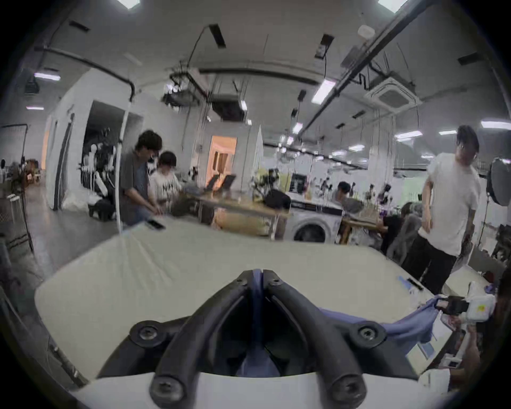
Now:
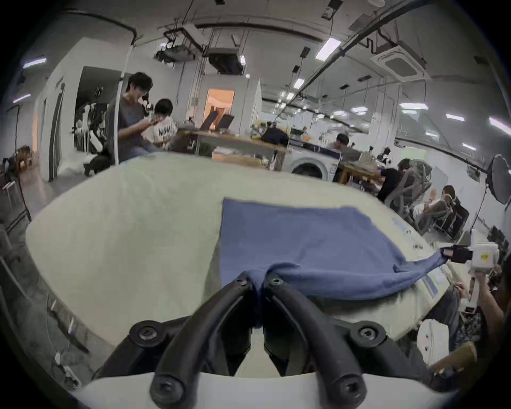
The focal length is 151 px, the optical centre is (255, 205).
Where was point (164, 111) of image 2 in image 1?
[169, 162]
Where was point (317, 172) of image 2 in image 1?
[319, 229]
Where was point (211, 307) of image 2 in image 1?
on the gripper
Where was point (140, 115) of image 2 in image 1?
[143, 170]
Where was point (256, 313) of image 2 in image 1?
on the gripper
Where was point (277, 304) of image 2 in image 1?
on the gripper
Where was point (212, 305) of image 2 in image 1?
on the gripper
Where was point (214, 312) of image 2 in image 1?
on the gripper
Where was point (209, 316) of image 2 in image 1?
on the gripper
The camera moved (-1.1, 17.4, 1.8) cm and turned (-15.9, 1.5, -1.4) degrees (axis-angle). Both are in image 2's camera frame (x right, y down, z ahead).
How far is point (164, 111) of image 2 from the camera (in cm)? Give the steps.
Match in image 1: (169, 162)
Lens distortion: too large to triangulate
Depth ≈ 131.7 cm
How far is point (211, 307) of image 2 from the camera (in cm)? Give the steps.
Match in image 1: it moves with the camera, so can't triangulate
Depth ≈ 6.0 cm
